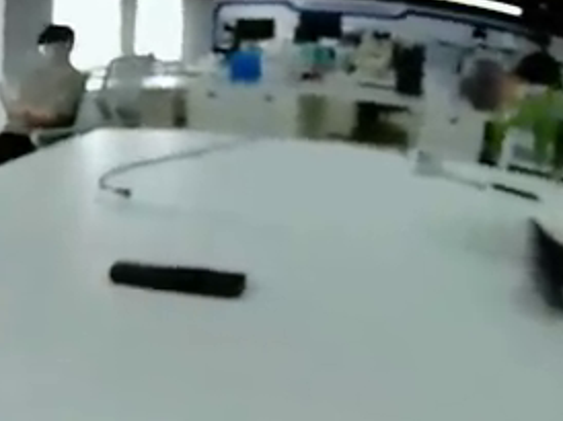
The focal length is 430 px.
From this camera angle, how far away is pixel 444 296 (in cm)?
43.2

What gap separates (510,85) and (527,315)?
2827 mm

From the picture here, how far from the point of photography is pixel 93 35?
421.5 cm

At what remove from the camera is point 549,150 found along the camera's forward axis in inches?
19.16

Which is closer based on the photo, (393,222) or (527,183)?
(393,222)

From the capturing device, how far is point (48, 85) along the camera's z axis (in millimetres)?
2060

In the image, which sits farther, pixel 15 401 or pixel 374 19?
pixel 374 19

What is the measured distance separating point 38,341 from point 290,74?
3.12 metres

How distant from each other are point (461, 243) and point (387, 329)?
9.92 inches

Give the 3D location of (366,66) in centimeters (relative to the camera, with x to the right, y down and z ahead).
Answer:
(75.7, -133.3, 378.5)

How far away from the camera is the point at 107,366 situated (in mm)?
314

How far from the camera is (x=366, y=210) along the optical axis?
0.67 meters

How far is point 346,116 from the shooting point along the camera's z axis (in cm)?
359.5

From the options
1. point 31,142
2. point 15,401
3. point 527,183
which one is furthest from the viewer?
point 31,142

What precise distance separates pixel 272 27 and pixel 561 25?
10.581ft

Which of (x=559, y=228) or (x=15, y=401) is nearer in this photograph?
(x=15, y=401)

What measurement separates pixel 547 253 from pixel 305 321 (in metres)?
0.28

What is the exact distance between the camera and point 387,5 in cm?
438.0

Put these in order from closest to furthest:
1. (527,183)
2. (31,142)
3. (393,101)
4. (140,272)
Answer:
(140,272)
(527,183)
(31,142)
(393,101)

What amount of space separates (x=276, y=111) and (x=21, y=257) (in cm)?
229.5

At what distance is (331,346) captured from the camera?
1.162 feet

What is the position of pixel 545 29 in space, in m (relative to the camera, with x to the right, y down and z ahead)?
(2.740, -2.035, 3.739)

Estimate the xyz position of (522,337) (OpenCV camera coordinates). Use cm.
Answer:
(23.5, 12.0, 36.3)
